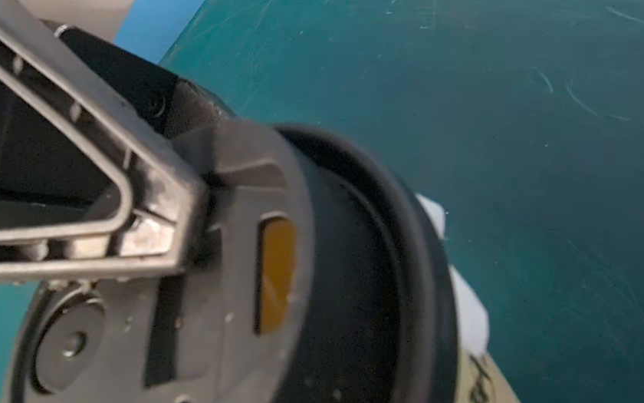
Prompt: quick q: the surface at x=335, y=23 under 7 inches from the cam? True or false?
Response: false

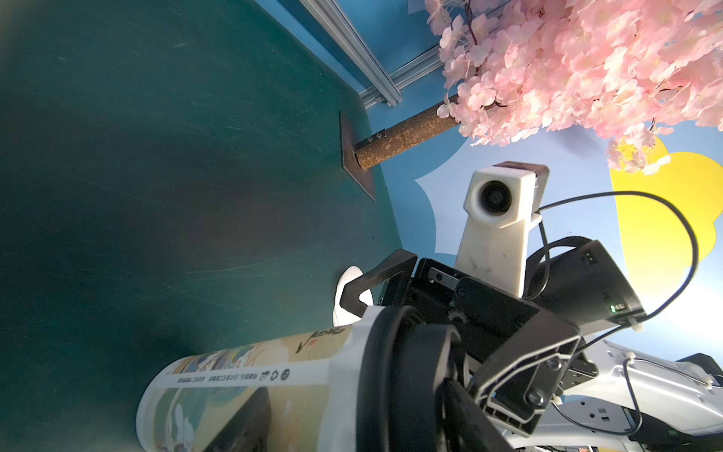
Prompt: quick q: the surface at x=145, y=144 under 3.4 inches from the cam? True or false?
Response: false

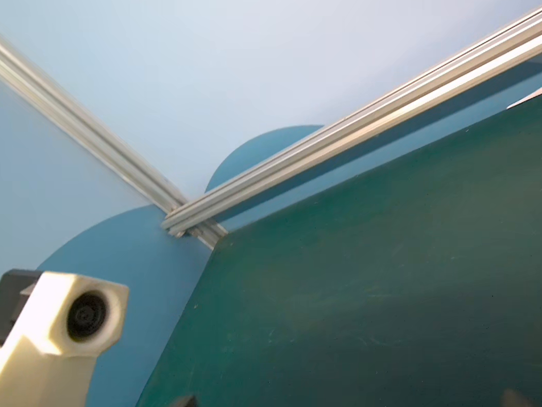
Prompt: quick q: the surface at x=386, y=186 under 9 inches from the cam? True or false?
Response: false

